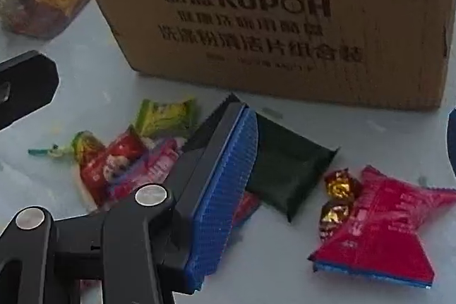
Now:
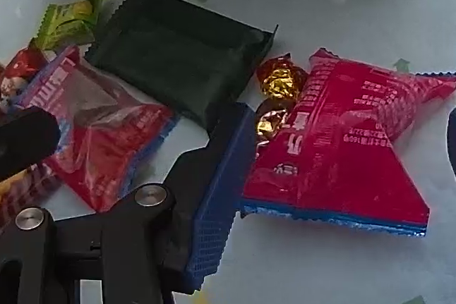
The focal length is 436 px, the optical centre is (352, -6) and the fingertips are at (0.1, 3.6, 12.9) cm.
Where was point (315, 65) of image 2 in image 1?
[368, 179]
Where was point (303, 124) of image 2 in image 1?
[363, 217]
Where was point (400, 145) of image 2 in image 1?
[420, 233]
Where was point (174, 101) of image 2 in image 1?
[260, 193]
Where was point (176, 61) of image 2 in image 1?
[262, 164]
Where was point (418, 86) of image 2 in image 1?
[434, 197]
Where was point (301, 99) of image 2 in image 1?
[359, 201]
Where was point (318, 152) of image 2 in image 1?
[371, 234]
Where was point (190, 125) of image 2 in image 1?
[271, 209]
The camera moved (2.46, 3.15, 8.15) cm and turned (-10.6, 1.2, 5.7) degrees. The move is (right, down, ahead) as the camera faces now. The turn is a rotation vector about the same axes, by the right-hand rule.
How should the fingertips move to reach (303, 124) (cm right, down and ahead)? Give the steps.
In image 1: (363, 217)
Lens distortion: too large to triangulate
Depth by eye: about 12.6 cm
Right of the camera: about -1.5 cm
Down from the camera: about 3.9 cm
Offset = (right, down, depth) - fingertips = (-1.5, 3.9, 12.6) - (0.1, 3.6, 12.9) = (-1.6, 0.3, -0.3) cm
Is that point where the fingertips would close? yes
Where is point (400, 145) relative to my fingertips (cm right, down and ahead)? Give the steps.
In image 1: (420, 233)
Lens distortion: too large to triangulate
Depth by eye: about 15.0 cm
Right of the camera: about 1.7 cm
Down from the camera: about 5.5 cm
Offset = (right, down, depth) - fingertips = (1.7, 5.5, 15.0) - (0.1, 3.6, 12.9) = (1.6, 1.9, 2.1) cm
Is that point where the fingertips would close? no
